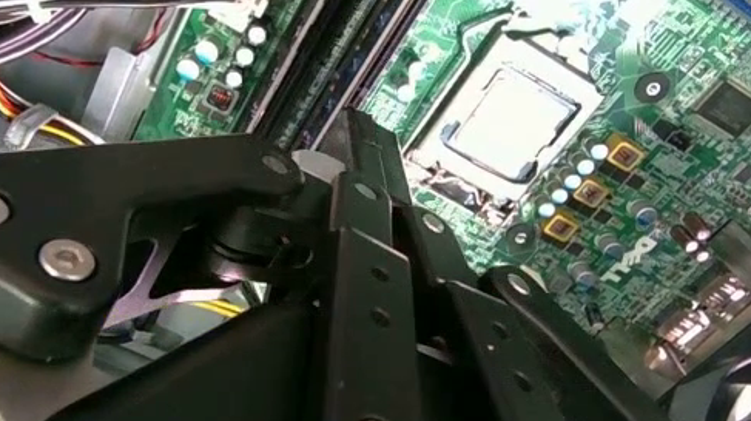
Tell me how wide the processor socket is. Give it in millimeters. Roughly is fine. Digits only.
48

